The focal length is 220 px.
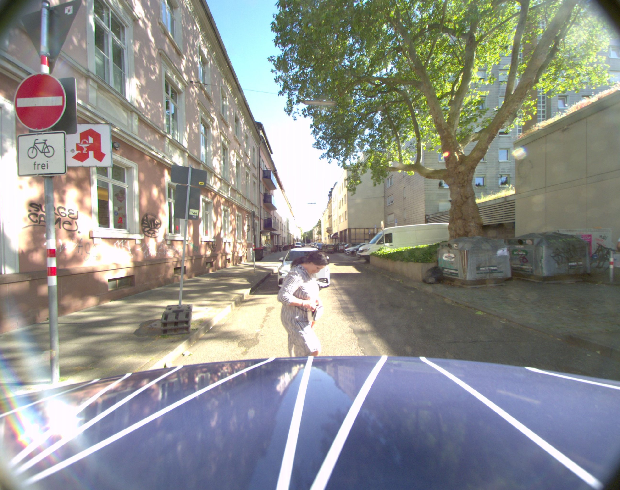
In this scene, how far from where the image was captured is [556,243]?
695 cm

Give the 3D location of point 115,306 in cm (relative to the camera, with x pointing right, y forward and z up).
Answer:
(-474, 528, -144)

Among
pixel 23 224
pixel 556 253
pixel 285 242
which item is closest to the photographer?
pixel 23 224

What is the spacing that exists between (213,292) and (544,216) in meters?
16.6

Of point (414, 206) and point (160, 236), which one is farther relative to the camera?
point (414, 206)

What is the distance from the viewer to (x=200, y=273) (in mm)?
9629

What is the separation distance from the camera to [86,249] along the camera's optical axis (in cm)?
471

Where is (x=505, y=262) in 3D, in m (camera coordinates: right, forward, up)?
(6.08, 6.82, -0.47)

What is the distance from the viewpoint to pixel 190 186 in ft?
13.4

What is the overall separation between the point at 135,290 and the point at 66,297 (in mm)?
1732

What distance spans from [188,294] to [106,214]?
2.92 meters

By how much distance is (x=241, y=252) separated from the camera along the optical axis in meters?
15.8

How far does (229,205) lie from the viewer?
44.5 feet

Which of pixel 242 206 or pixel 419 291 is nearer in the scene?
pixel 419 291

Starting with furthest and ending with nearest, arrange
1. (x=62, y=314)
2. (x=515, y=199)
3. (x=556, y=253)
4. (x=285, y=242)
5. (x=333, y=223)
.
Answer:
1. (x=333, y=223)
2. (x=285, y=242)
3. (x=515, y=199)
4. (x=556, y=253)
5. (x=62, y=314)

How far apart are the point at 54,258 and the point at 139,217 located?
93.2 inches

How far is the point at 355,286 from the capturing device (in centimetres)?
849

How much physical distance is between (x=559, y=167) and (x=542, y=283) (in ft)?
26.7

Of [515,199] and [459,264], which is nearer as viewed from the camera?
[459,264]

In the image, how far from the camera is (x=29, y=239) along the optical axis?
148 inches

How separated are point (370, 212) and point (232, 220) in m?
25.9

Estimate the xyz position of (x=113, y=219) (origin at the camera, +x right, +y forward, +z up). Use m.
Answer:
(-5.12, 5.62, 0.71)

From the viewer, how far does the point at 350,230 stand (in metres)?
35.1
